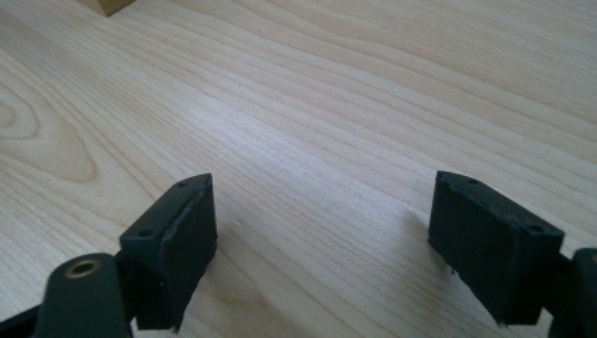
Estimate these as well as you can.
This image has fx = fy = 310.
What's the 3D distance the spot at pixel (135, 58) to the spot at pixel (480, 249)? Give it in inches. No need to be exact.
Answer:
6 inches.
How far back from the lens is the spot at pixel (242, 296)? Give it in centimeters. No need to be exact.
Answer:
9 centimeters.
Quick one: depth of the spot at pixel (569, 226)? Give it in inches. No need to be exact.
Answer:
4 inches.
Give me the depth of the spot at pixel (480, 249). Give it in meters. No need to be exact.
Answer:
0.07 meters.
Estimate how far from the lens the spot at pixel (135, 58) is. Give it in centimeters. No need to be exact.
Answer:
15 centimeters.
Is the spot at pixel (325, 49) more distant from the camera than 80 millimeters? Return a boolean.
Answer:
True
